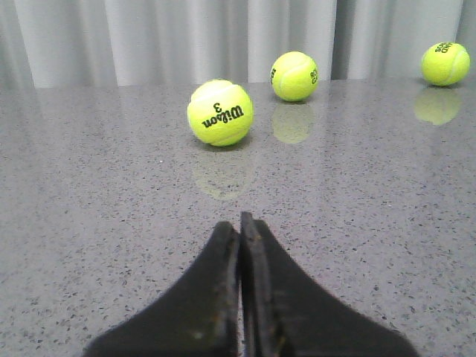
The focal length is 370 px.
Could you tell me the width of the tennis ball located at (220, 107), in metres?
About 0.065 metres
